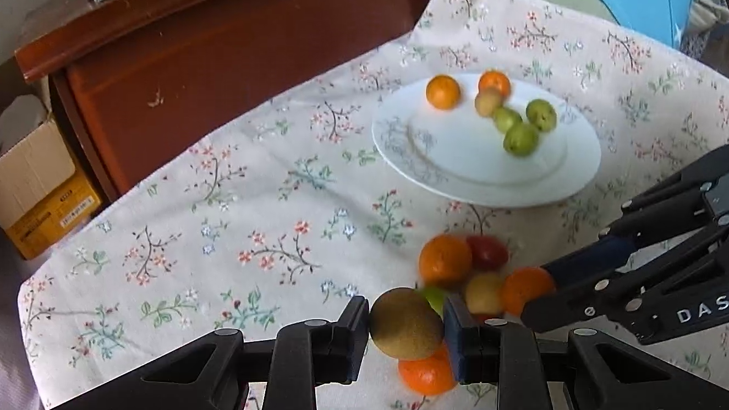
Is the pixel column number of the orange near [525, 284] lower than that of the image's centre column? no
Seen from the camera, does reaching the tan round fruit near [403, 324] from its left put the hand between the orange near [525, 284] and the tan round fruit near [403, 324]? no
